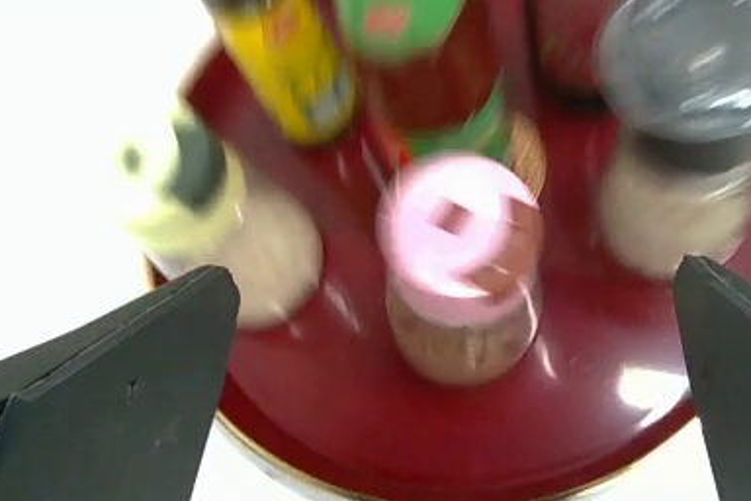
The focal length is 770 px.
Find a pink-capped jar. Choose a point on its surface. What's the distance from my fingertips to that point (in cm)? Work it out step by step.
Where the fingertips would meet: pixel (452, 278), depth ~ 14.9 cm
Pink-capped jar: pixel (460, 220), depth ~ 23.4 cm
Ahead = object depth - fingertip depth = 23.4 - 14.9 = 8.5 cm
Right of the fingertips ~ -0.1 cm
Down from the fingertips ~ -0.7 cm
Straight-line distance = sqrt(ahead**2 + right**2 + down**2) = sqrt(8.5**2 + (-0.1)**2 + (-0.7)**2) = 8.5 cm
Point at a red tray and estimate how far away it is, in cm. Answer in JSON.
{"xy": [321, 396], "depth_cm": 33.1}
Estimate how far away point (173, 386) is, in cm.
11.9
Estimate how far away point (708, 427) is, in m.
0.129
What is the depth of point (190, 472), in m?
0.126
